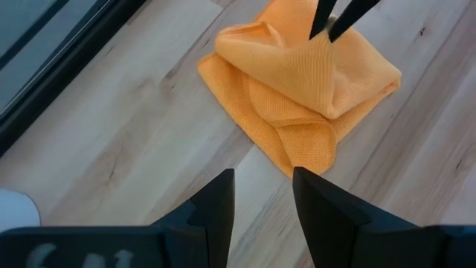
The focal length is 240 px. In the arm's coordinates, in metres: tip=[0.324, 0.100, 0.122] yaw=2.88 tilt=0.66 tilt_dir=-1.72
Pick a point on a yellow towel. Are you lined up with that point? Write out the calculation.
Yellow towel: pixel (298, 86)
Going straight down, the gripper lands at: (262, 196)
Error right in the picture: about 0.033 m
Error up in the picture: about 0.085 m
Picture right, in the arm's axes = (cos(yaw), sin(yaw)) = (cos(2.88), sin(2.88)) = (-0.966, 0.259)
Picture up, in the arm's axes = (-sin(yaw), cos(yaw)) = (-0.259, -0.966)
Move = error right * picture right + error up * picture up = 0.033 * (-0.966, 0.259) + 0.085 * (-0.259, -0.966) = (-0.054, -0.074) m
Target = tip + move = (0.324, 0.100) + (-0.054, -0.074) = (0.270, 0.026) m
Distance to move = sqrt((-0.054)^2 + (-0.074)^2) = 0.092 m
Lined up (within 0.02 m)? 0.092 >= 0.02, so no
